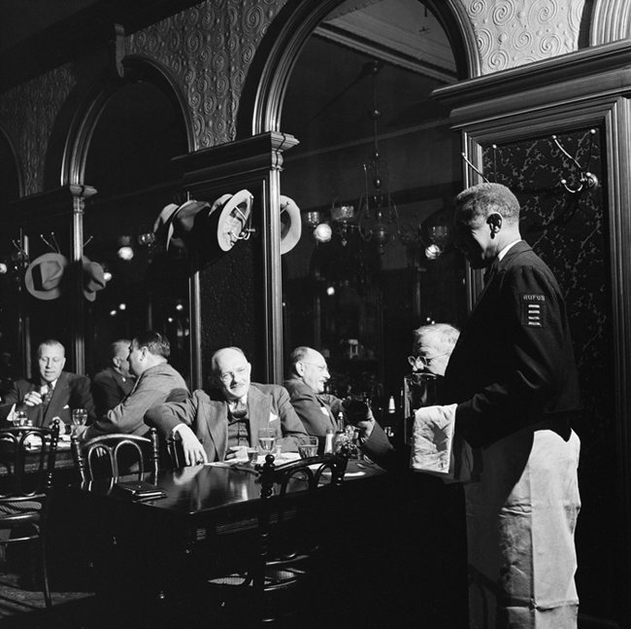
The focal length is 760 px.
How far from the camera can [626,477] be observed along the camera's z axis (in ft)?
11.7

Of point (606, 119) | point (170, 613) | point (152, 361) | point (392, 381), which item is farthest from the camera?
point (392, 381)

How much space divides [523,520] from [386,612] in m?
1.17

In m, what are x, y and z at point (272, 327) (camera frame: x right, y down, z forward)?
(-0.32, 0.09, 5.58)

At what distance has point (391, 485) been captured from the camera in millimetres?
3734

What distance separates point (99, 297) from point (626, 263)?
12.9 metres

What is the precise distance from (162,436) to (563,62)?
9.58ft

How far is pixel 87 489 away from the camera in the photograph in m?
3.35

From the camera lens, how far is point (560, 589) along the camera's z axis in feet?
8.57

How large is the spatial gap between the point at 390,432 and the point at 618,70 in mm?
2994

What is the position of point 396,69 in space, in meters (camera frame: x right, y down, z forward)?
(0.95, -2.88, 8.99)

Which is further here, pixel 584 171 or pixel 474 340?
pixel 584 171

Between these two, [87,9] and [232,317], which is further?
[87,9]

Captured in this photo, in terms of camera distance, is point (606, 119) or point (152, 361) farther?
point (152, 361)

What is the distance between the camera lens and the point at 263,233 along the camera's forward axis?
5.63 m

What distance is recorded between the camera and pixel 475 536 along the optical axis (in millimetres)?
2703

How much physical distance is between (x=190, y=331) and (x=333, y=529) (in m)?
3.24

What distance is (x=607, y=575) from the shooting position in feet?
11.9

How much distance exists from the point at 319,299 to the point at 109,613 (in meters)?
8.24

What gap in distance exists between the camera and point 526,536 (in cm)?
256

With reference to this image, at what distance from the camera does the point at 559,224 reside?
12.6ft

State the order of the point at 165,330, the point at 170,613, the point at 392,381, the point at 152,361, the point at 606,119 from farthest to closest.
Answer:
the point at 165,330 → the point at 392,381 → the point at 152,361 → the point at 606,119 → the point at 170,613

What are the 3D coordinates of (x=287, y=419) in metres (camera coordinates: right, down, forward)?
(-0.17, 0.64, 4.66)
